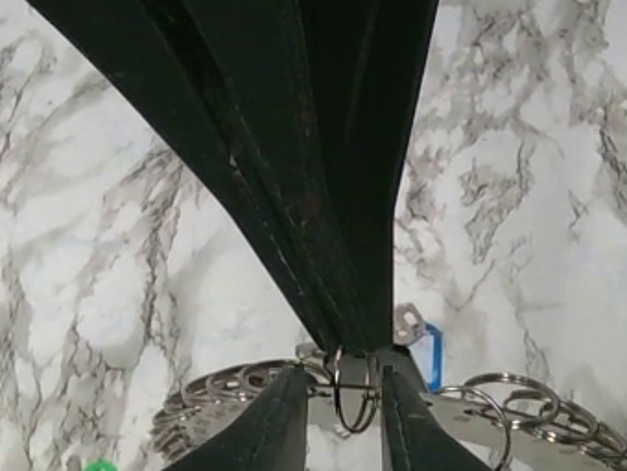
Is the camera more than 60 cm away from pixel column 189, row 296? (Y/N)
N

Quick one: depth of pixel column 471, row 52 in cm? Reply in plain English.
The distance from the camera to pixel column 471, row 52 comes out to 50.6 cm.

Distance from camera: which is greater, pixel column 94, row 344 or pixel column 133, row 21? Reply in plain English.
Of pixel column 94, row 344 and pixel column 133, row 21, the one with the larger depth is pixel column 94, row 344.

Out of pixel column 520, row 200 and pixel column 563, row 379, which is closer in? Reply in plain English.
When pixel column 520, row 200 and pixel column 563, row 379 are compared by distance to the camera, the closer is pixel column 563, row 379.

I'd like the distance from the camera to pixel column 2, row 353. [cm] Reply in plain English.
Looking through the camera, pixel column 2, row 353 is about 45.8 cm away.

